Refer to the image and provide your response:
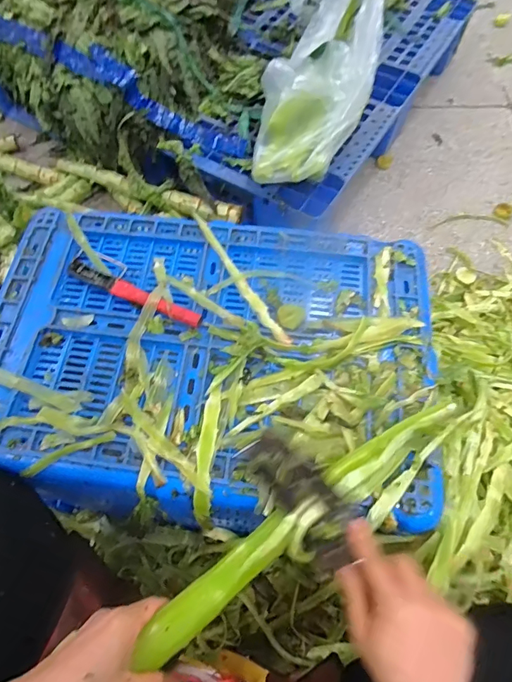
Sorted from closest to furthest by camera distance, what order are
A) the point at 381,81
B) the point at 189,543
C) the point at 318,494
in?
the point at 318,494 → the point at 189,543 → the point at 381,81

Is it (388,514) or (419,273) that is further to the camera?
(419,273)

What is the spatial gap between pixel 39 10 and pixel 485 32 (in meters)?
1.445

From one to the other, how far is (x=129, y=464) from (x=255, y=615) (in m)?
0.333

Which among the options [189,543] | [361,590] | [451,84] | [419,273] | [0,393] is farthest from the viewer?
[451,84]

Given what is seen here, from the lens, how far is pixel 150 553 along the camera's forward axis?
66.8cm

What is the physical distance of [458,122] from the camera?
129.8cm

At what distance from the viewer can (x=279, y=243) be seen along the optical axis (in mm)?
607

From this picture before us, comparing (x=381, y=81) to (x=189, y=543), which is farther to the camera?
(x=381, y=81)

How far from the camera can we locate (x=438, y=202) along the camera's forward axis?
3.828 ft

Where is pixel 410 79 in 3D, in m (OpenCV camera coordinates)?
(0.389, -0.666, 1.128)

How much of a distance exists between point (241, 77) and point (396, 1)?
58.8 cm

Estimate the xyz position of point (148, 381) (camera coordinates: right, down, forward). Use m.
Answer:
(-0.134, 0.051, 0.503)

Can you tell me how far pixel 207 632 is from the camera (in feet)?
1.978

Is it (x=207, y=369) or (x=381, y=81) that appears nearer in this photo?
(x=207, y=369)

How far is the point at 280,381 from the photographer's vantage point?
51.3cm

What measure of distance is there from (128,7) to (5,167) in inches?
20.20

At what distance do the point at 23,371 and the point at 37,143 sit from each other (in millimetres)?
1006

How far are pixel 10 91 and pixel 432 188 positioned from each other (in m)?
1.121

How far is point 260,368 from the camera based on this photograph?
0.526 m

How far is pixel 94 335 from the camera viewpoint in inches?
20.99

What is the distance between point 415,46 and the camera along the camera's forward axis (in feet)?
3.985

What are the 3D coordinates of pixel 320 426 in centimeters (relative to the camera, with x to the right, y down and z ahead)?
(7.3, 10.0, 48.6)
